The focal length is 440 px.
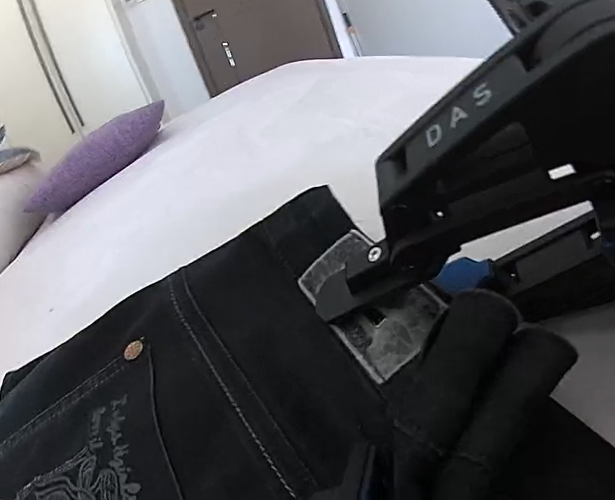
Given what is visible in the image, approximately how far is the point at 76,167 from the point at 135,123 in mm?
172

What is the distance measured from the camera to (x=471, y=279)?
5.34 inches

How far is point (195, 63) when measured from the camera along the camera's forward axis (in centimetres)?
261.5

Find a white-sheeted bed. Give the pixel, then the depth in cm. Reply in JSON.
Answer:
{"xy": [238, 147], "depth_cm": 53.2}

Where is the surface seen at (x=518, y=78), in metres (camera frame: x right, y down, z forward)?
(0.038, -0.035, 0.074)

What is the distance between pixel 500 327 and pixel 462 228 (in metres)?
0.031

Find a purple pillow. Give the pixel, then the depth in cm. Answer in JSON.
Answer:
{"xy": [95, 167], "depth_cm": 97.2}

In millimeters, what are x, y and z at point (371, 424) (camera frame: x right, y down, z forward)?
(17, 50, 118)

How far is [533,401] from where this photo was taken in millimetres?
79

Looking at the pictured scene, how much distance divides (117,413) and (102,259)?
0.314 m

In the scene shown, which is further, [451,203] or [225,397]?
[225,397]

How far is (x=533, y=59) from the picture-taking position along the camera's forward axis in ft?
0.243

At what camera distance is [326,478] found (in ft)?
0.366

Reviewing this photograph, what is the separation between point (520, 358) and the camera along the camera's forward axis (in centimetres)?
8.3

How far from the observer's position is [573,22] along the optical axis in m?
0.064

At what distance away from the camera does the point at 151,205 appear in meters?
0.509

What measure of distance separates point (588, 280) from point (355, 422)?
0.093m

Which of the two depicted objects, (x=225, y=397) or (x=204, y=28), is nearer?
(x=225, y=397)

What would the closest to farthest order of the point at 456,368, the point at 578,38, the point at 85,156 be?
1. the point at 578,38
2. the point at 456,368
3. the point at 85,156
